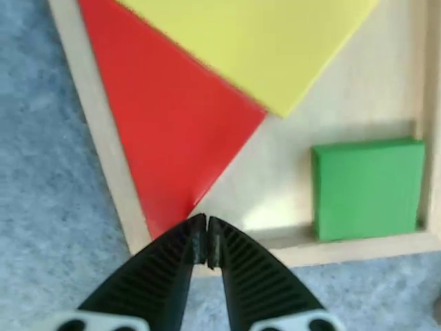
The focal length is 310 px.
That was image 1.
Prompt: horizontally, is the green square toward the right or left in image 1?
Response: right

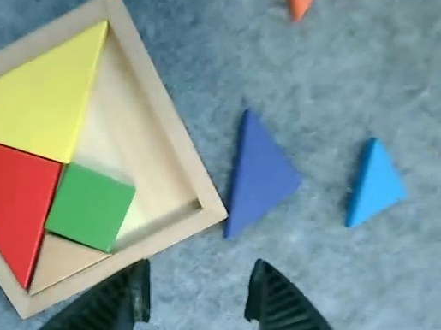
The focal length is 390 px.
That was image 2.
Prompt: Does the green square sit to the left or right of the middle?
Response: left

